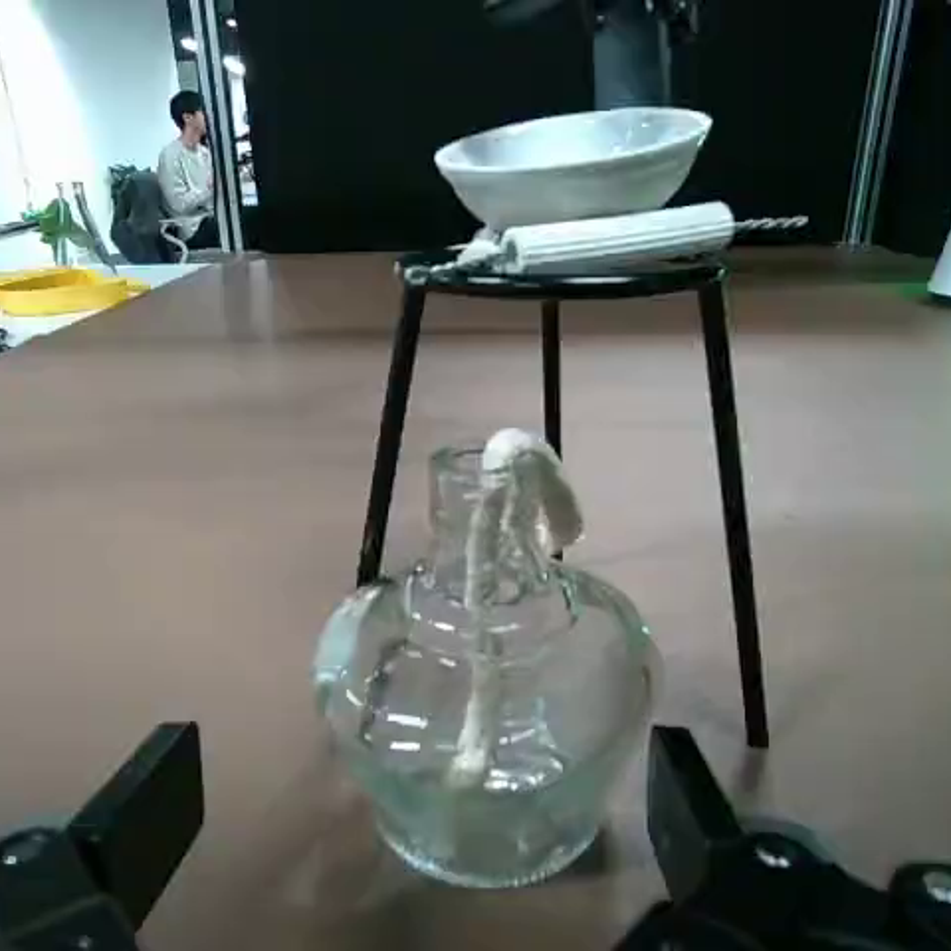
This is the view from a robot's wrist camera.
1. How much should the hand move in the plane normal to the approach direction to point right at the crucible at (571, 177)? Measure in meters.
Shift 0.030 m to the right and 0.116 m up.
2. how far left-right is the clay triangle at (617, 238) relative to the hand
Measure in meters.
From here, 0.040 m to the right.
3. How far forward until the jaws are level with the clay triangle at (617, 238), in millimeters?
28 mm ahead.
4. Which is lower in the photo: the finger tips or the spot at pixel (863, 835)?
The spot at pixel (863, 835) is lower in the photo.
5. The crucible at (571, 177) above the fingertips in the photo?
Yes.
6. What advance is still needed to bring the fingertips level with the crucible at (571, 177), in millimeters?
About 26 mm.
